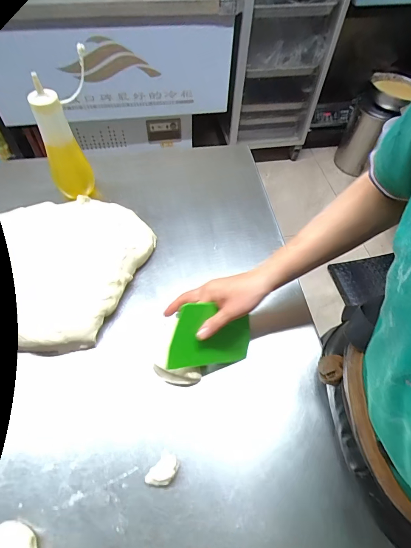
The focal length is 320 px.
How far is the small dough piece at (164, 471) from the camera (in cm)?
39.0
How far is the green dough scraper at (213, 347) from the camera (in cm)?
44.0
